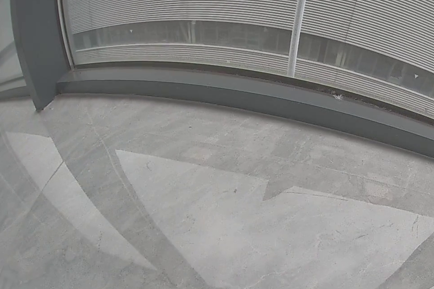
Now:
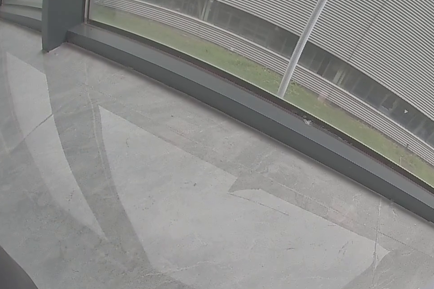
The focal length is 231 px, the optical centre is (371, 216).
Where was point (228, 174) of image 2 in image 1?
[269, 171]
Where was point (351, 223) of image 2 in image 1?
[415, 195]
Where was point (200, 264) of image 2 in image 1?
[264, 277]
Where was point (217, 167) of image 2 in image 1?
[255, 167]
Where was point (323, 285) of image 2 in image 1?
[406, 269]
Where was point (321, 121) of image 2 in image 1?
[352, 93]
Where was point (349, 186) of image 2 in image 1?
[400, 155]
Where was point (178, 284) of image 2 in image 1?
out of view
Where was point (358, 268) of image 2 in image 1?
out of view
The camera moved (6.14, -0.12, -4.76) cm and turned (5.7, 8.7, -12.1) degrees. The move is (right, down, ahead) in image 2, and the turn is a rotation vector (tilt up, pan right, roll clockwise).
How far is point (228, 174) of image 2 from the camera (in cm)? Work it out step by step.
In image 1: (269, 171)
Lens distortion: too large to triangulate
Estimated depth ≈ 38.9 cm
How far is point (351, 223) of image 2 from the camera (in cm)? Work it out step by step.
In image 1: (415, 195)
Lens distortion: small
Without the rotation = (415, 195) rotated by (-5.7, -8.7, 12.1) degrees = (381, 224)
Disparity in x = 381 - 351 = 30 px
Pixels from centre = 381 - 371 = 10 px
Depth = (focal length * move right - pixels from centre * move ahead) / disparity = (231 * 6.14 - 10 * (-4.76)) / 30 = (1418.34 - (-47.6)) / 30 = 1465.94 / 30 = 48.9 cm
